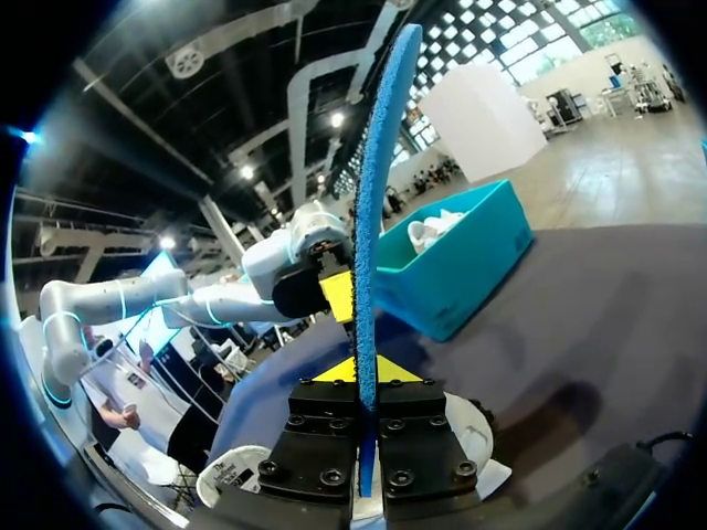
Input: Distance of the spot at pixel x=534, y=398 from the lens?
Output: 0.16 m
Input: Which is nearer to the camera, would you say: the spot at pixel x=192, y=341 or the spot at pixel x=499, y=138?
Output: the spot at pixel x=192, y=341
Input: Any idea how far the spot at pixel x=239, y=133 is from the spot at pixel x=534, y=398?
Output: 6.85 m
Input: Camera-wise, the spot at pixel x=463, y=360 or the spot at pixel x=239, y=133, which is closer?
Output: the spot at pixel x=463, y=360
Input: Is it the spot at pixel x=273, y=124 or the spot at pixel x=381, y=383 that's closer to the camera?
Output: the spot at pixel x=381, y=383
